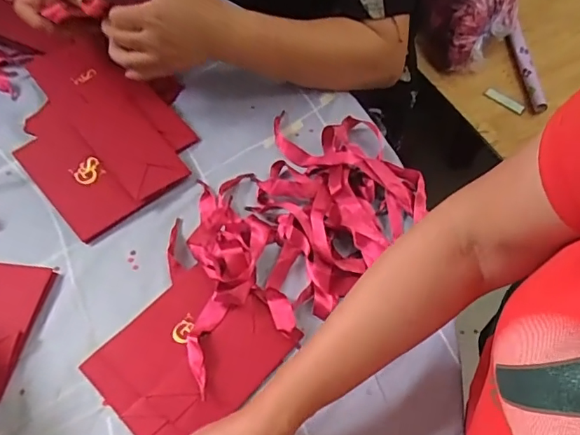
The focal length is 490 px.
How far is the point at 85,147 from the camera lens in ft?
2.120

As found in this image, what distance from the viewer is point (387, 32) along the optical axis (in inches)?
26.56

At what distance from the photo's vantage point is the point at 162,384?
19.25 inches

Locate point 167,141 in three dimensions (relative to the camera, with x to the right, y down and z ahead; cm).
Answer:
(-14.3, -8.9, 65.7)

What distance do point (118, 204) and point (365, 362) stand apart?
1.212ft

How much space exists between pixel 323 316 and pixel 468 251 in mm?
201

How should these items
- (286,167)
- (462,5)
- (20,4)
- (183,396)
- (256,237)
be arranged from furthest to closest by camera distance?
1. (462,5)
2. (20,4)
3. (286,167)
4. (256,237)
5. (183,396)

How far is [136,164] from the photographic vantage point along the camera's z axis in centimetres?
63.4

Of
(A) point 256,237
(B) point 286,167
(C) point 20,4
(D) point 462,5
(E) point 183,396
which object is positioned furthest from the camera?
(D) point 462,5

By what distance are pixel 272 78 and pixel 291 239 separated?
10.82 inches

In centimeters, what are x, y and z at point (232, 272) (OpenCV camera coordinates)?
(-5.7, 5.9, 53.3)

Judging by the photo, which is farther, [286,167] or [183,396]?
[286,167]

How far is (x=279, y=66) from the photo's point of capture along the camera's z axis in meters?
0.706

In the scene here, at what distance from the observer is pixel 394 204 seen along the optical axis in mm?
562

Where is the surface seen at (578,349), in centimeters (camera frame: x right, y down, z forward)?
(13.8, 6.3, 20.9)

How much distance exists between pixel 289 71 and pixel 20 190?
1.187 ft

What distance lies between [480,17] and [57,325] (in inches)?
41.87

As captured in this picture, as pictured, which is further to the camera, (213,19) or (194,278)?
(213,19)

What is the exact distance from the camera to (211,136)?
2.220 ft

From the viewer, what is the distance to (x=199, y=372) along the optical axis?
0.483 meters

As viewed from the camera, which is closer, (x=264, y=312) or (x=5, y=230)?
(x=264, y=312)

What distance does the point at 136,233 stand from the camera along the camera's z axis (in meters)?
0.607

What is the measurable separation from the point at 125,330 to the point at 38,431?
11.6cm
